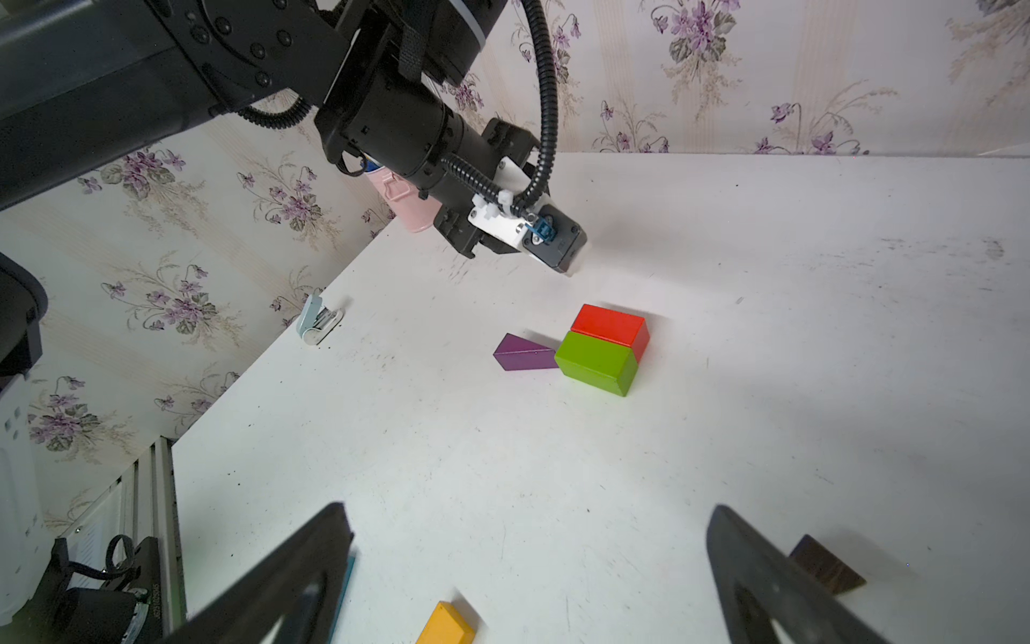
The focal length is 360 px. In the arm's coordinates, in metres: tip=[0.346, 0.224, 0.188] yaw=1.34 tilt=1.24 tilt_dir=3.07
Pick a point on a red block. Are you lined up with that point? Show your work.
Red block: at (617, 327)
Going straight down, the gripper lands at: (641, 610)
Gap right in the picture ≈ 0.023 m (measured in the arm's xy plane; from this camera angle, the point appears left of the landing spot)
Gap up in the picture ≈ 0.177 m
Picture right, in the arm's axes = (cos(yaw), sin(yaw)) = (cos(1.34), sin(1.34)) = (0.229, 0.973)
Picture up, in the arm's axes = (-sin(yaw), cos(yaw)) = (-0.973, 0.229)
Move = gap right · picture right + gap up · picture up = 0.023 · (0.229, 0.973) + 0.177 · (-0.973, 0.229) = (-0.167, 0.063) m
New position = tip + move = (0.346, 0.224) + (-0.167, 0.063) = (0.179, 0.287) m
Distance to move = √((-0.167)² + 0.063²) = 0.178 m
Lined up (within 0.02 m)? 0.178 ≥ 0.02, so no
